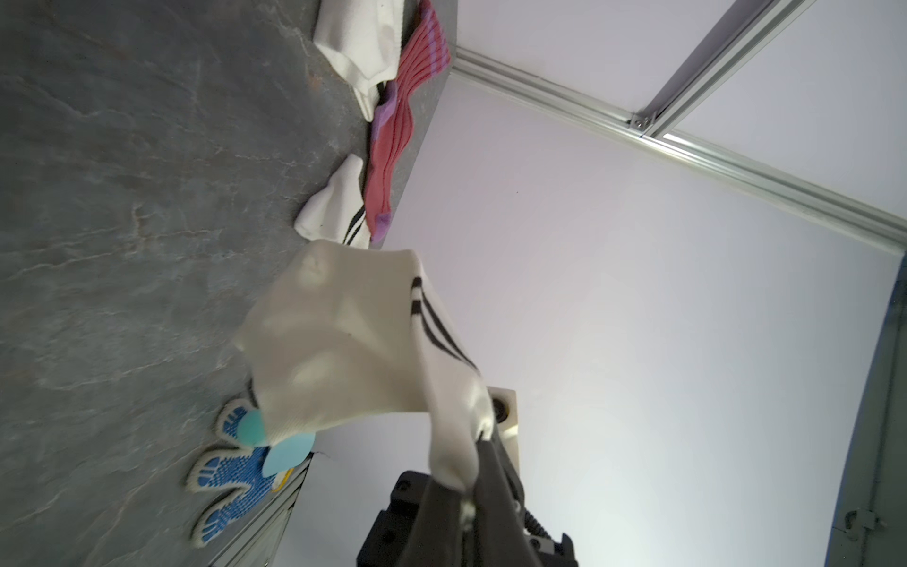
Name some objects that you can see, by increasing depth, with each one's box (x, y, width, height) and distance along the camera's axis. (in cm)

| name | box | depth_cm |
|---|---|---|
| blue white glove | [186, 398, 102, 149] | 28.8 |
| red striped sock | [364, 0, 87, 242] | 36.1 |

